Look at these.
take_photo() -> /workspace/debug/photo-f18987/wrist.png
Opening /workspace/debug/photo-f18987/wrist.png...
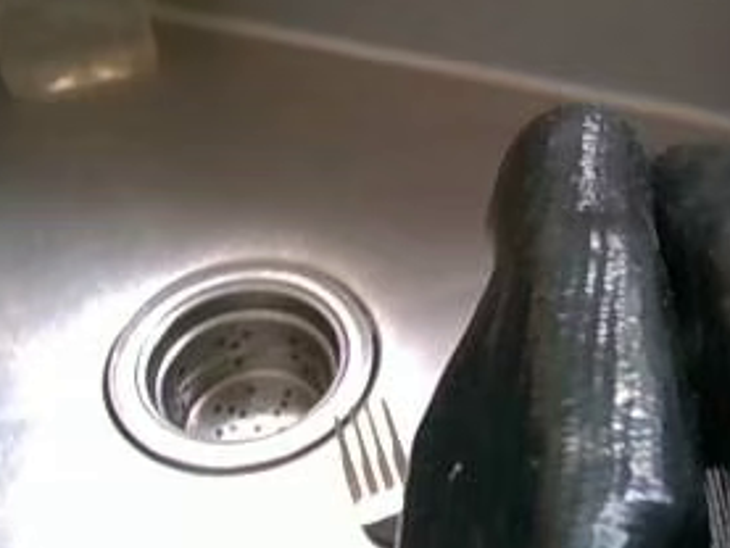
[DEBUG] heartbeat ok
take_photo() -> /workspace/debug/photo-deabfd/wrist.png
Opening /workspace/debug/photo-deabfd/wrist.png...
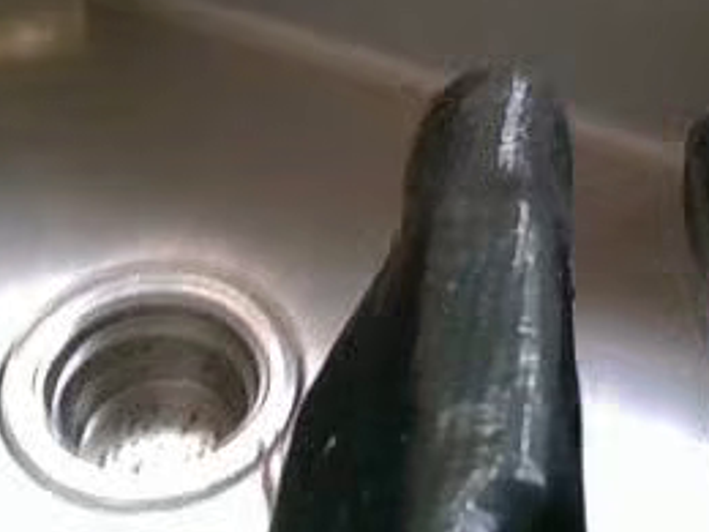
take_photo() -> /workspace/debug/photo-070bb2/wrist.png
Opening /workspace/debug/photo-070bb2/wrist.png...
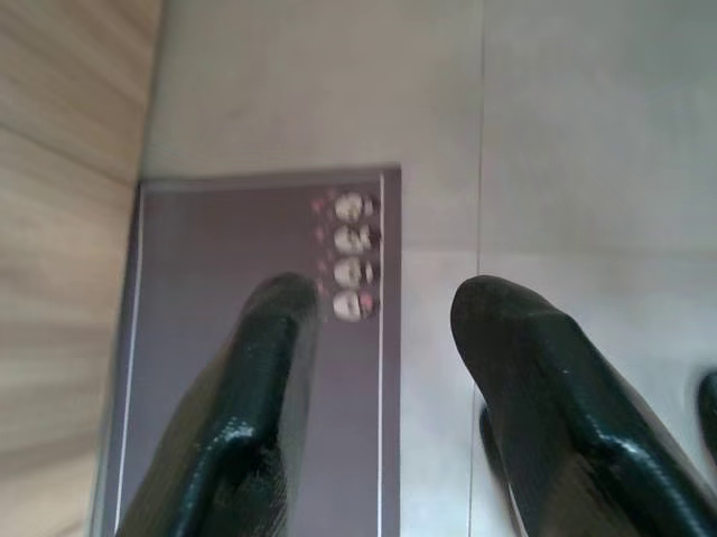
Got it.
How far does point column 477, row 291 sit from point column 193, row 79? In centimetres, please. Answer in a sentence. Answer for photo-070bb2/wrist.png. It comes to 87.5 cm.
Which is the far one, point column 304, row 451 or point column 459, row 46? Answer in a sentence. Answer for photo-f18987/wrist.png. Point column 459, row 46 is farther.
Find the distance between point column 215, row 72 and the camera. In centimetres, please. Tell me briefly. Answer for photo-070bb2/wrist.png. 82.0 cm from the camera.
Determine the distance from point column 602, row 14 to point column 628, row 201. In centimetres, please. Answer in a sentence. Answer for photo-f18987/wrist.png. I'd say 43.7 cm.
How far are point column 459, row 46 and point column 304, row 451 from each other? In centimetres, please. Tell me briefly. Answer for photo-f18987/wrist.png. Close to 22.6 cm.
